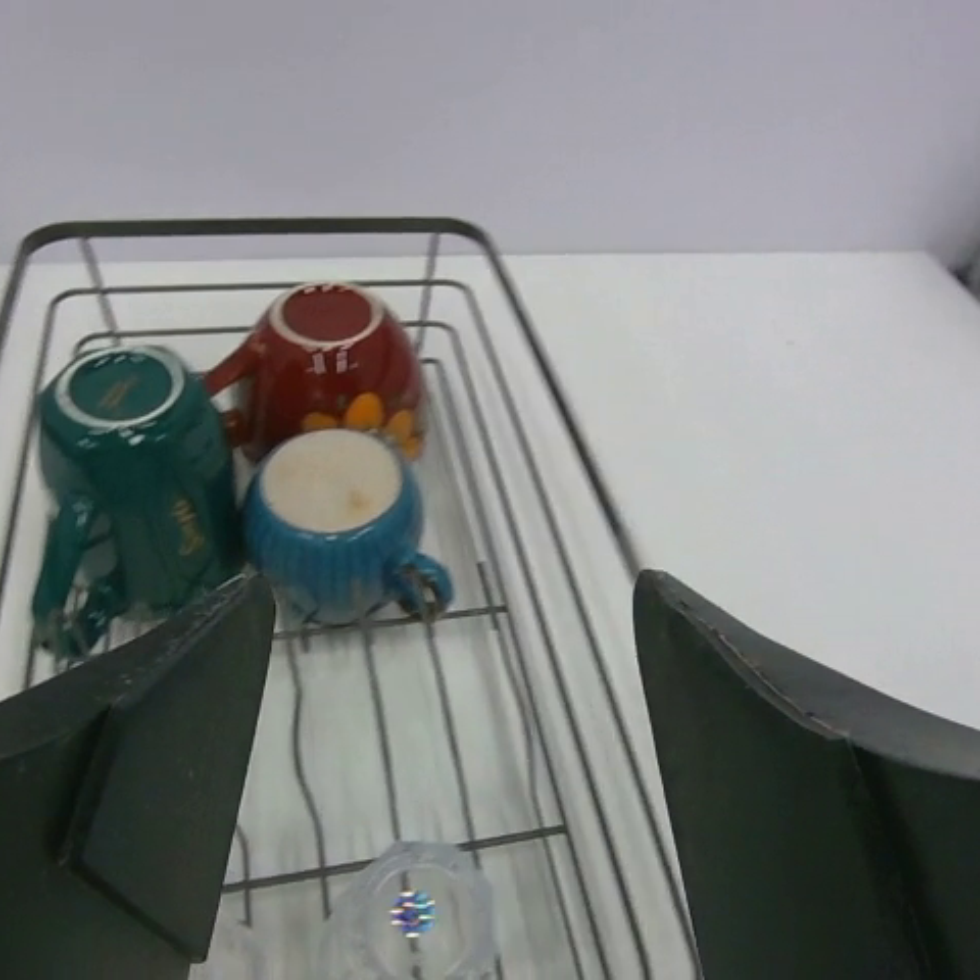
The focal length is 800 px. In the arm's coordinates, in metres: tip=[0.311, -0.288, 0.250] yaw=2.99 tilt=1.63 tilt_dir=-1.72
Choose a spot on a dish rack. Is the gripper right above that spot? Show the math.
Dish rack: at (472, 729)
Going straight down, the gripper lands at: (398, 854)
Gap right in the image ~ 0.037 m
Gap up in the image ~ 0.090 m
Image right, in the arm's axes = (cos(yaw), sin(yaw)) = (cos(2.99), sin(2.99)) = (-0.989, 0.151)
Image up, in the arm's axes = (-sin(yaw), cos(yaw)) = (-0.151, -0.989)
Move = gap right * image right + gap up * image up = 0.037 * (-0.989, 0.151) + 0.090 * (-0.151, -0.989) = (-0.050, -0.083) m
New position = tip + move = (0.311, -0.288) + (-0.050, -0.083) = (0.261, -0.371) m
Length of the move = sqrt((-0.050)**2 + (-0.083)**2) = 0.097 m
Lined up (within 0.02 m)? 0.097 >= 0.02, so no
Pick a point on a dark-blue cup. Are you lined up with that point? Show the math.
Dark-blue cup: at (333, 505)
Going straight down, the gripper lands at: (398, 854)
Gap right in the image ~ -0.036 m
Gap up in the image ~ 0.146 m
Image right, in the arm's axes = (cos(yaw), sin(yaw)) = (cos(2.99), sin(2.99)) = (-0.989, 0.151)
Image up, in the arm's axes = (-sin(yaw), cos(yaw)) = (-0.151, -0.989)
Move = gap right * image right + gap up * image up = -0.036 * (-0.989, 0.151) + 0.146 * (-0.151, -0.989) = (0.014, -0.150) m
New position = tip + move = (0.311, -0.288) + (0.014, -0.150) = (0.325, -0.438) m
Length of the move = sqrt(0.014**2 + (-0.150)**2) = 0.151 m
Lined up (within 0.02 m)? 0.151 >= 0.02, so no
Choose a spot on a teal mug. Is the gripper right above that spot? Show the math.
Teal mug: at (137, 468)
Going straight down, the gripper lands at: (398, 854)
Gap right in the image ~ -0.110 m
Gap up in the image ~ 0.129 m
Image right, in the arm's axes = (cos(yaw), sin(yaw)) = (cos(2.99), sin(2.99)) = (-0.989, 0.151)
Image up, in the arm's axes = (-sin(yaw), cos(yaw)) = (-0.151, -0.989)
Move = gap right * image right + gap up * image up = -0.110 * (-0.989, 0.151) + 0.129 * (-0.151, -0.989) = (0.089, -0.144) m
New position = tip + move = (0.311, -0.288) + (0.089, -0.144) = (0.400, -0.432) m
Length of the move = sqrt(0.089**2 + (-0.144)**2) = 0.169 m
Lined up (within 0.02 m)? 0.169 >= 0.02, so no
